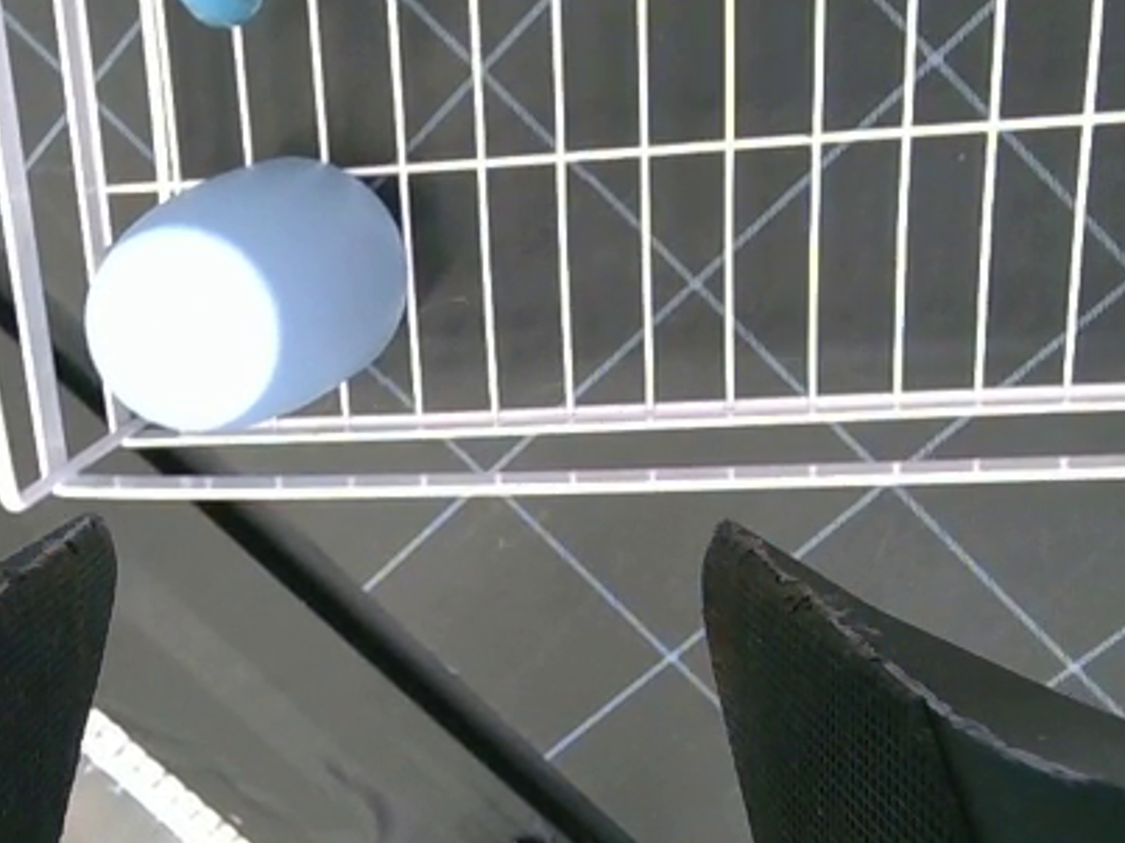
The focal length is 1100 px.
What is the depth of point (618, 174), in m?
0.391
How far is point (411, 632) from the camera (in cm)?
45.1
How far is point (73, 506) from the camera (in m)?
0.454
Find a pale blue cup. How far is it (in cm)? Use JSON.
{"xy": [258, 291], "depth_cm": 26.4}
